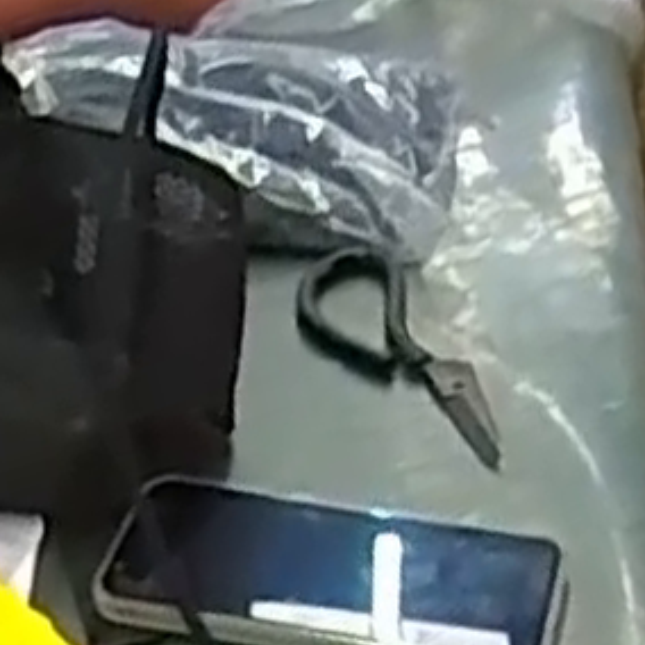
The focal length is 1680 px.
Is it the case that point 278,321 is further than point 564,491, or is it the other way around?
point 278,321

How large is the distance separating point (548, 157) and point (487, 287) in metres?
0.147

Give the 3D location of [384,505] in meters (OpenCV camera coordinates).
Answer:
(0.024, 0.071, 0.655)

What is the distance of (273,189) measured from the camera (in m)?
0.826

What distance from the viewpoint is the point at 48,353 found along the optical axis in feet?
2.110

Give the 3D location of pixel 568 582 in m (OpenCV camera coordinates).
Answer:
(0.089, 0.094, 0.607)

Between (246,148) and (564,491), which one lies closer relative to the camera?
(564,491)

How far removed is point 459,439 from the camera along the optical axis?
0.694 meters

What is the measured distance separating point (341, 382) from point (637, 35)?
16.75 inches

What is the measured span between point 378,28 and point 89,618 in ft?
1.701

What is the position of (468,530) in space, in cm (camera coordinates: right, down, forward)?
(5.5, 7.8, 62.8)

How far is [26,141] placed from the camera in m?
0.673

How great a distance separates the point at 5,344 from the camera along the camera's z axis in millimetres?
646

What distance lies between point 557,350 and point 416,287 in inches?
3.21

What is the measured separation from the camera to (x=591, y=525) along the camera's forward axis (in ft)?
2.082

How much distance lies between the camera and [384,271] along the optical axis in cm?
80.2

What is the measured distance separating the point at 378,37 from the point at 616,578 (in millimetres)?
493

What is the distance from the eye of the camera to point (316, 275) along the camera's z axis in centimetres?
79.9

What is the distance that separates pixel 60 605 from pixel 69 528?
4.8 cm

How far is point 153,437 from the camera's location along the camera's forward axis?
65.8 centimetres
